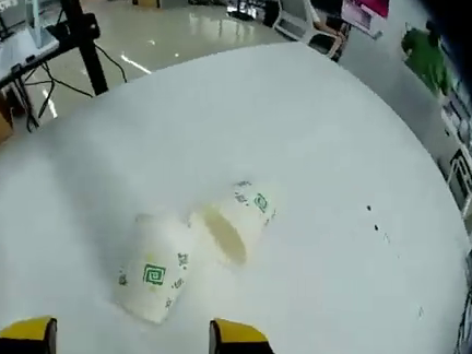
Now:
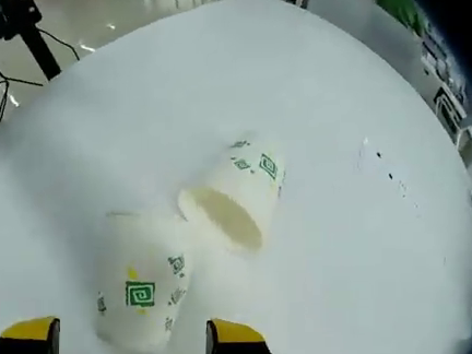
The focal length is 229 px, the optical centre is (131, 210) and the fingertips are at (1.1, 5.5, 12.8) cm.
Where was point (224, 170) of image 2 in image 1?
[227, 201]
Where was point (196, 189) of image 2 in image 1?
[205, 210]
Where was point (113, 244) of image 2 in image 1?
[136, 234]
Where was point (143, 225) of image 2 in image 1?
[162, 225]
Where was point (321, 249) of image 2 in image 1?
[296, 276]
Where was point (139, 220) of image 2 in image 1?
[159, 221]
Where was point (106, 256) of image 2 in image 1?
[129, 244]
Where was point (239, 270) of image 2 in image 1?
[226, 278]
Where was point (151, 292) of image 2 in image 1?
[161, 275]
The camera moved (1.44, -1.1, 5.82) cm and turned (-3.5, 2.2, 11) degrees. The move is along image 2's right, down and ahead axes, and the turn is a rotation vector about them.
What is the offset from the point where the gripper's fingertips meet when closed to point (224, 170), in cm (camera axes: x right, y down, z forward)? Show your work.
Match in image 1: (227, 201)
Lens distortion: small
With the camera's turn undone = (227, 201) rotated by (3.5, -2.2, -11) degrees = (213, 170)
Shift in x = 213 - 224 = -11 px
Pixels from centre = 213 - 131 = 82 px
Depth = (focal length * move right - pixels from centre * move ahead) / shift = (229 * 1.44 - 82 * 5.82) / (-11) = (329.76 - 477.24) / (-11) = -147.48 / (-11) = 13.4 cm
Right of the camera ~ 5.9 cm
Down from the camera ~ -2.5 cm
From the fingertips = (right, down, depth) - fingertips = (5.9, -2.5, 13.4) - (1.1, 5.5, 12.8) = (4.8, -8.0, 0.6) cm
Between the fingers? no
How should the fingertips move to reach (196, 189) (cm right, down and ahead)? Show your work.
Match in image 1: (205, 210)
Lens distortion: small
With the camera's turn undone = (205, 210) rotated by (3.5, -2.2, -11) degrees = (193, 183)
Shift in y = 183 - 189 = -6 px, too small to triangulate
Depth by eye ~ 14.0 cm
Right of the camera ~ 4.1 cm
Down from the camera ~ -1.4 cm
From the fingertips = (right, down, depth) - fingertips = (4.1, -1.4, 14.0) - (1.1, 5.5, 12.8) = (3.0, -6.9, 1.2) cm
Between the fingers? no
